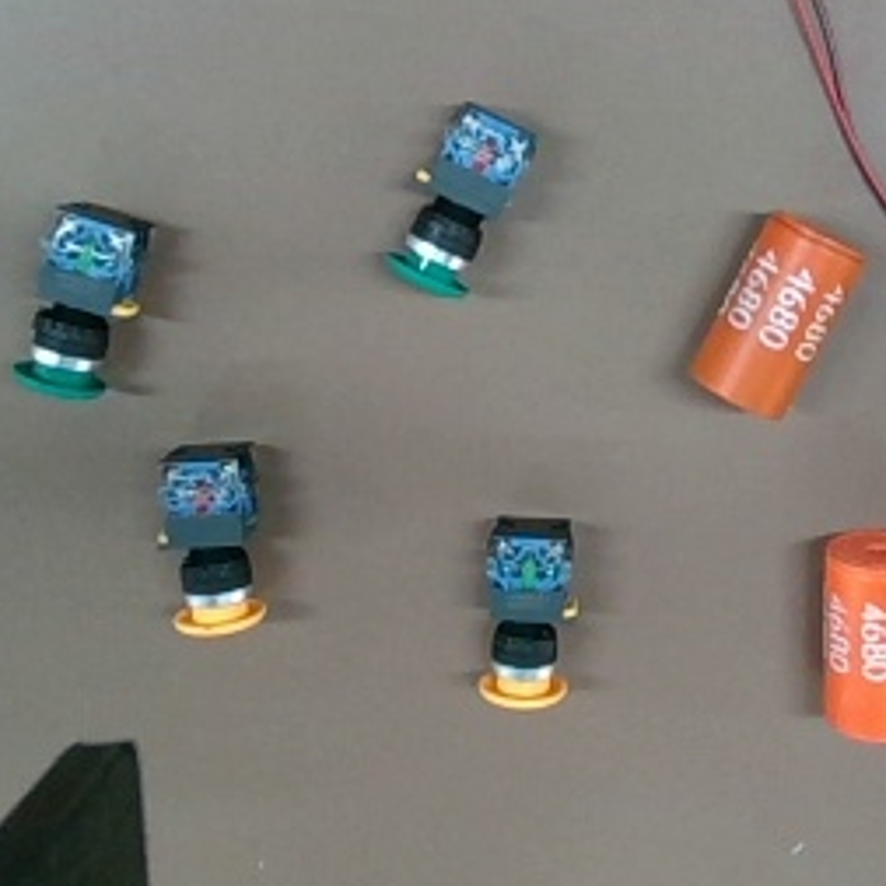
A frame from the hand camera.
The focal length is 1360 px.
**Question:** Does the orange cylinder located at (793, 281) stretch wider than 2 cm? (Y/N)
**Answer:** Y

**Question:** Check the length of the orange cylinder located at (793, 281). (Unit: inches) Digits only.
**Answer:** 3.1

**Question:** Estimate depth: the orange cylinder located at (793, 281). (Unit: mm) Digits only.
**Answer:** 554

